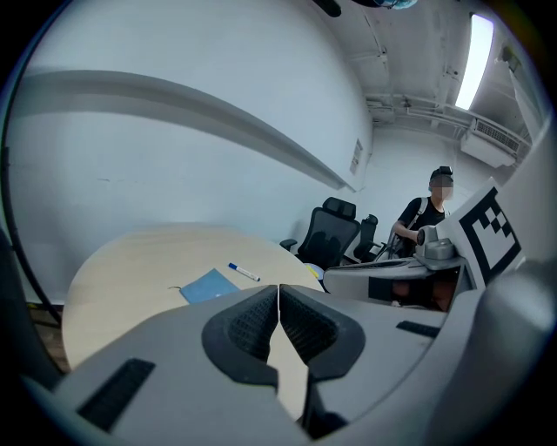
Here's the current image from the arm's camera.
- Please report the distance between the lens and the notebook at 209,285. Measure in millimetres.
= 406
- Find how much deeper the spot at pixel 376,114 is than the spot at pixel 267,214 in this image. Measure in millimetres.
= 752
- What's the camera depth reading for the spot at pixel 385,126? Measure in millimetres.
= 2285
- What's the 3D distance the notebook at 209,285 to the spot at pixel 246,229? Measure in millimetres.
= 811
